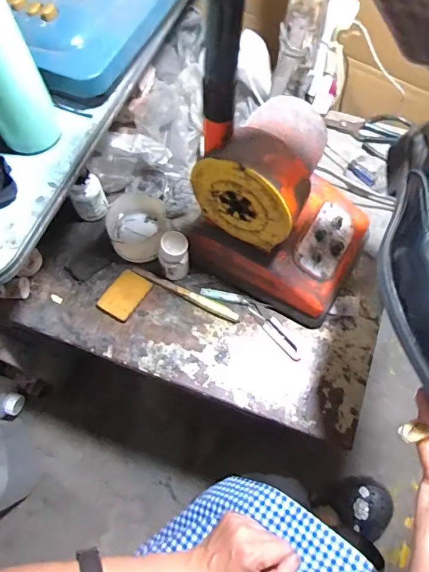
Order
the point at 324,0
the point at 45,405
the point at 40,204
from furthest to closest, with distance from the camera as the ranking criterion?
the point at 45,405, the point at 324,0, the point at 40,204

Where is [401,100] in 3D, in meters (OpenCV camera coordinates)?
(0.342, -0.338, 0.728)

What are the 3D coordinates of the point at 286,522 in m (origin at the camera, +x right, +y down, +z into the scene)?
(0.078, 0.259, 0.436)

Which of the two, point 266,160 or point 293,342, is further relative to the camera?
point 293,342

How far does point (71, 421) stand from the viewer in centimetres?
92.6

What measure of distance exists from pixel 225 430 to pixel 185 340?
452mm

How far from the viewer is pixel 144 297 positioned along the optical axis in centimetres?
59.6

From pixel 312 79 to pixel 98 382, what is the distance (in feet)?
2.54

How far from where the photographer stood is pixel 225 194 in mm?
463

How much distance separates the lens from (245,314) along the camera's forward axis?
23.45 inches

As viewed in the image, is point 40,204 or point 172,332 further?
point 172,332

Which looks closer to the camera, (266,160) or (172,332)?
(266,160)

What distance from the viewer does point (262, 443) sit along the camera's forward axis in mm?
894

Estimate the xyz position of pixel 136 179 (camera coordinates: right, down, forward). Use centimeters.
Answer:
(-12.9, -17.6, 65.9)

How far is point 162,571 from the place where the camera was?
39.8 centimetres

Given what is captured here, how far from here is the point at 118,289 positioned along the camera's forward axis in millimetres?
584

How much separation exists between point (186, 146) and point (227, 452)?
0.67 meters

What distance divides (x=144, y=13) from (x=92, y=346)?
440 millimetres

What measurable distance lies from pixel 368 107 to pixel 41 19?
0.58 metres

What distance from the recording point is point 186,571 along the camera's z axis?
1.318 ft

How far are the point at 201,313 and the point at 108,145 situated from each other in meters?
0.29

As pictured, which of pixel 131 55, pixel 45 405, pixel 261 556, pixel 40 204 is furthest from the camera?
pixel 45 405

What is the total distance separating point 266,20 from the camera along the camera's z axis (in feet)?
2.44
